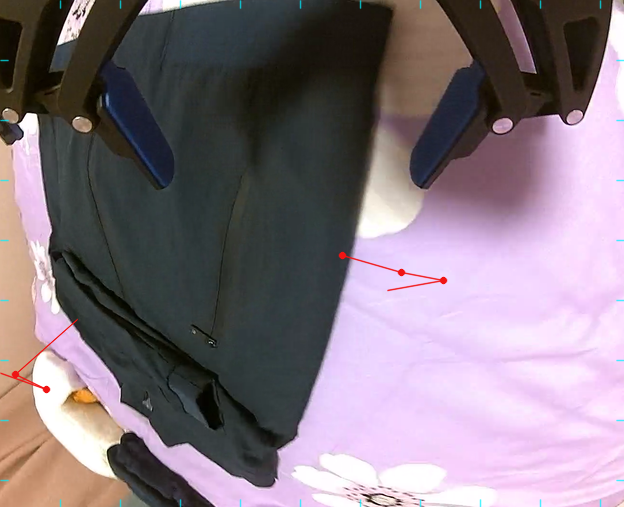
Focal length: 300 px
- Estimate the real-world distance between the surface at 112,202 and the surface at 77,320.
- 38.0cm
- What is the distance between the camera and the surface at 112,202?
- 23.5cm
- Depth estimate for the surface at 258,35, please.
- 12.8cm
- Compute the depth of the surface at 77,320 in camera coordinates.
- 43.6cm
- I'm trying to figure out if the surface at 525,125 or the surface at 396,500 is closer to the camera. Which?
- the surface at 525,125
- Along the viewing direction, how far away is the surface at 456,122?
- 7.6cm
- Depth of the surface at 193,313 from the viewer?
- 25.3cm
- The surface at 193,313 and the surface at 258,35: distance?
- 23.1cm
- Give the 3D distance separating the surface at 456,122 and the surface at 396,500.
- 39.9cm
